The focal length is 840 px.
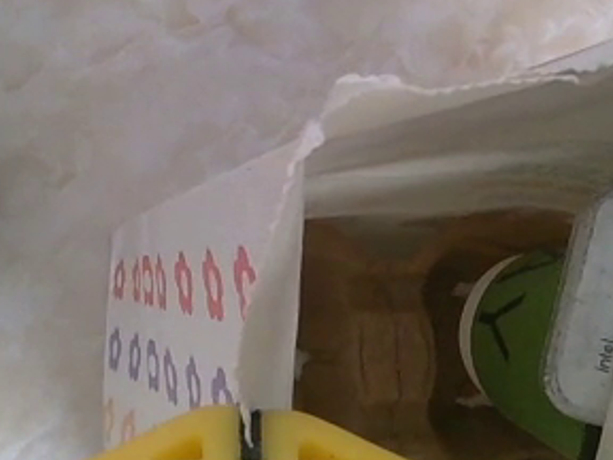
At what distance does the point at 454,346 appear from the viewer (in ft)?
1.100

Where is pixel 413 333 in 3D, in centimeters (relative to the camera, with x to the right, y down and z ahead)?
(4.2, 4.0, 33.7)

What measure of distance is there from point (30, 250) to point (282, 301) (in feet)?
0.839

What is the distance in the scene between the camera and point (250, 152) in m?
0.362

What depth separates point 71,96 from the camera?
0.341 meters

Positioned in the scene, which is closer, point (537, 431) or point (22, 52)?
point (537, 431)

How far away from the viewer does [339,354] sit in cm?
33.0

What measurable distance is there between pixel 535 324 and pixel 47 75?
0.213 m

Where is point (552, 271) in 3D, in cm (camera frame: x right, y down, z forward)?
(7.7, 1.3, 27.3)

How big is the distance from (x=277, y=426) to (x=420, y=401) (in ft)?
0.842

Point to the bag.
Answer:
(186, 314)

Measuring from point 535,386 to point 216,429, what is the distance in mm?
198

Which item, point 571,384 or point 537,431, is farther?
point 537,431

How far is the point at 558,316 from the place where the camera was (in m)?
0.155

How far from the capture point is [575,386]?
148mm

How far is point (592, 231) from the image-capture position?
0.148 m

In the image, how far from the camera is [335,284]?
0.330m
